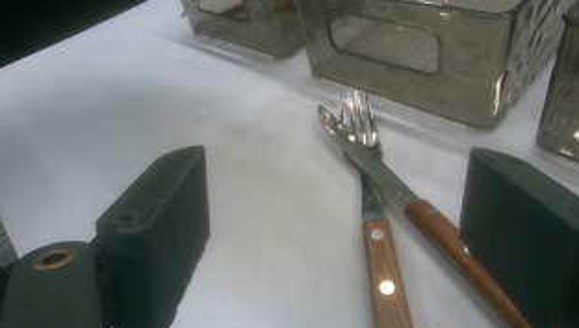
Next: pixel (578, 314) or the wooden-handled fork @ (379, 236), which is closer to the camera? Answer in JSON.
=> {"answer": "pixel (578, 314)"}
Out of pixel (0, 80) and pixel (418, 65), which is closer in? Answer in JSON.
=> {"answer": "pixel (418, 65)"}
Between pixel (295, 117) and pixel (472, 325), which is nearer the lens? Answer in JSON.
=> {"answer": "pixel (472, 325)"}
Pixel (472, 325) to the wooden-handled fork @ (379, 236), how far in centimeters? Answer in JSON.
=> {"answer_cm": 5.2}
